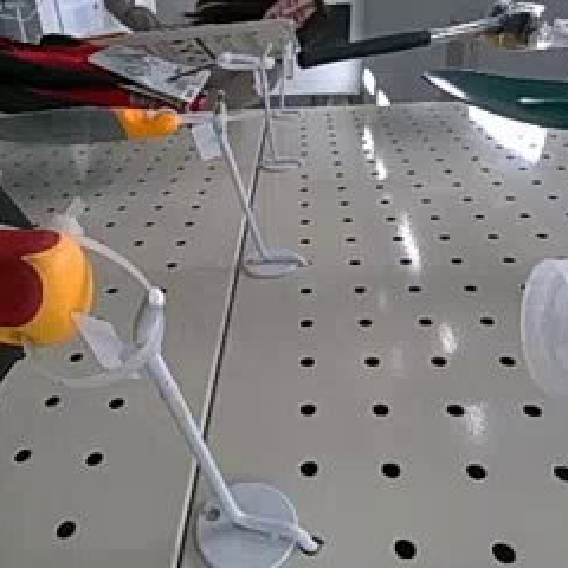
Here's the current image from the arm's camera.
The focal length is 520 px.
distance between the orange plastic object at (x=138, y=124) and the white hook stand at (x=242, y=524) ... 0.20 m.
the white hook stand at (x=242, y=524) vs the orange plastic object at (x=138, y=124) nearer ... The white hook stand.
